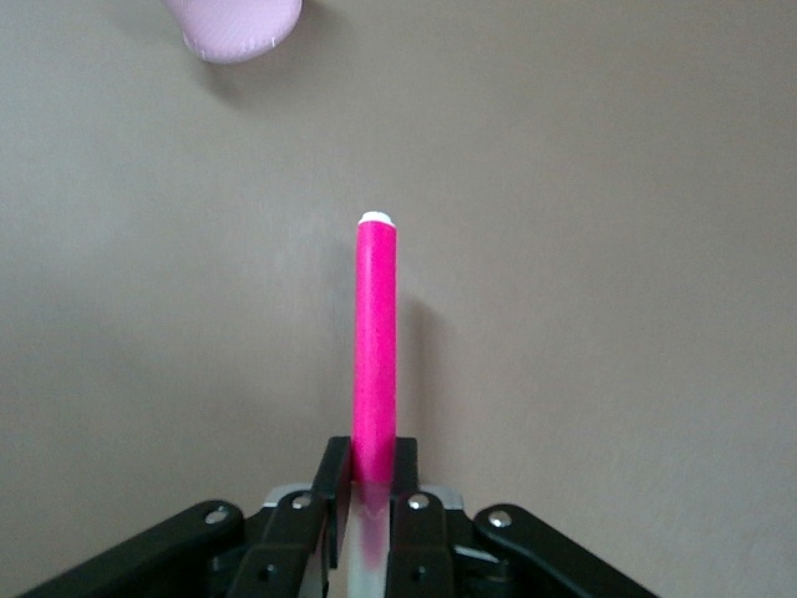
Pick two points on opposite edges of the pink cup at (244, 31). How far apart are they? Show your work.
True size ≈ 6.7 cm
Opposite edges: (181, 31), (290, 31)
Size in pixels = 290 - 181 = 109 px
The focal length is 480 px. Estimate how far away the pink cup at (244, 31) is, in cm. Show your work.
Depth = focal length × true size / size in pixels = 480 × 6.7 / 109 = 29.5 cm
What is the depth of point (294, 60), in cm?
29.2
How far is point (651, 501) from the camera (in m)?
0.181
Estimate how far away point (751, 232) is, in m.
0.211
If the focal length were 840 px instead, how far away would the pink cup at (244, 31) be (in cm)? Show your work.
Depth = focal length × true size / size in pixels = 840 × 6.7 / 109 = 51.6 cm
